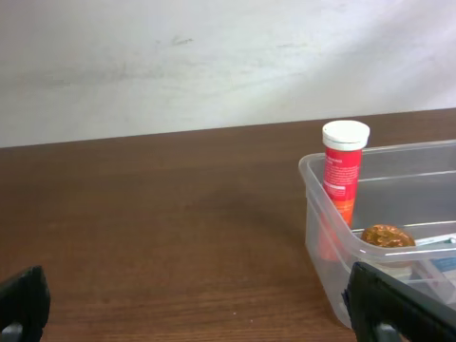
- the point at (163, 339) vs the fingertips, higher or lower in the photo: lower
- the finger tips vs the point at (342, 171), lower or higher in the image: lower
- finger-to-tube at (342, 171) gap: 19.6 centimeters
